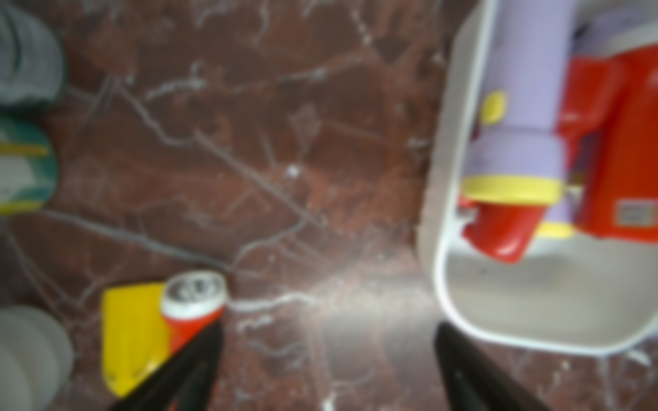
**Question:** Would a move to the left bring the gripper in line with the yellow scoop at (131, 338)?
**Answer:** yep

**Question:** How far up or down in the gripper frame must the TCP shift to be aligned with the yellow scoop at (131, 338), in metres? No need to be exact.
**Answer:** 0.10 down

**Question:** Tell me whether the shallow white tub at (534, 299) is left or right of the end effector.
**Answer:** right

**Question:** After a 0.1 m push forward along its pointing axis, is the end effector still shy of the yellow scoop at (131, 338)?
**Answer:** nope

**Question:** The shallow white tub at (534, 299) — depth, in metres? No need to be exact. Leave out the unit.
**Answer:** 0.20

